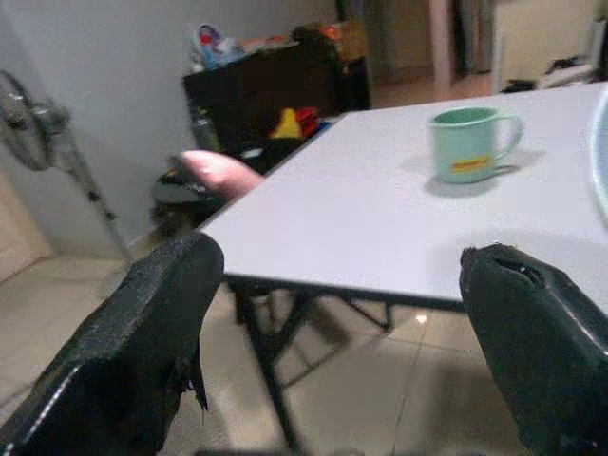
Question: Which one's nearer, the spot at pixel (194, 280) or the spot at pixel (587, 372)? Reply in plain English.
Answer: It looks like the spot at pixel (587, 372) is nearer.

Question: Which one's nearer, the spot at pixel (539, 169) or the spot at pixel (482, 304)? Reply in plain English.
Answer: It looks like the spot at pixel (482, 304) is nearer.

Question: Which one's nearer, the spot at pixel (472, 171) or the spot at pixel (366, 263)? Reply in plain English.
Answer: It looks like the spot at pixel (366, 263) is nearer.

